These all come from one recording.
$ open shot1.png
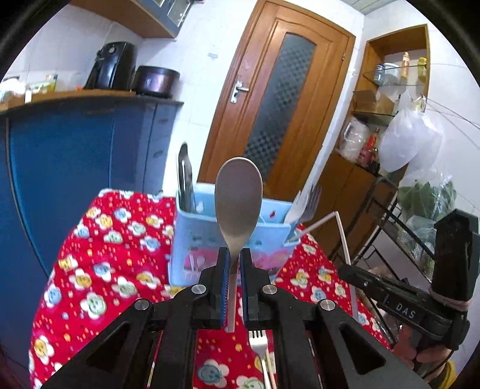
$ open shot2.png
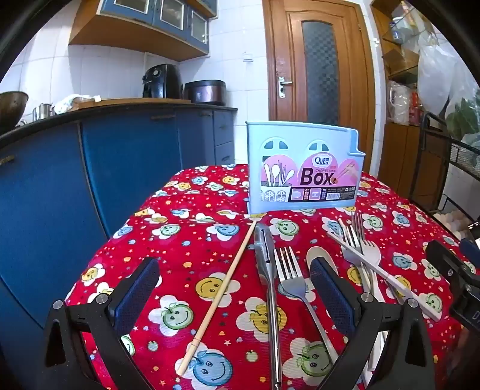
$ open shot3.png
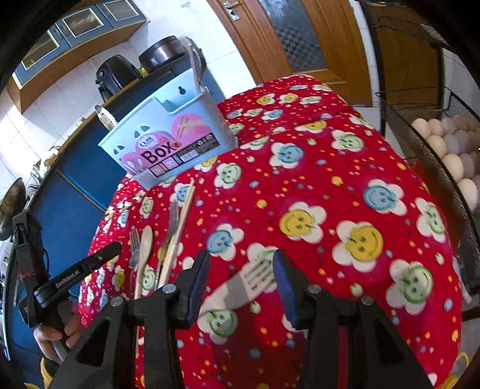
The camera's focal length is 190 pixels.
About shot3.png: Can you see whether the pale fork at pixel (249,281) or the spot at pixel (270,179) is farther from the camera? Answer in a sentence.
The farther one is the spot at pixel (270,179).
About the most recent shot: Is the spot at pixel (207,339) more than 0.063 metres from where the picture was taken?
Yes
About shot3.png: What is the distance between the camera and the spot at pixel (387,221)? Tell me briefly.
0.105 metres.
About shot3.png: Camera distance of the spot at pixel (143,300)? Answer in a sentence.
It's roughly 0.071 metres from the lens.
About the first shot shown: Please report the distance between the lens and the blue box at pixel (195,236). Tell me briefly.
Approximately 0.207 metres.
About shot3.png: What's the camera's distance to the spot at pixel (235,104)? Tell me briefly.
Roughly 0.377 metres.
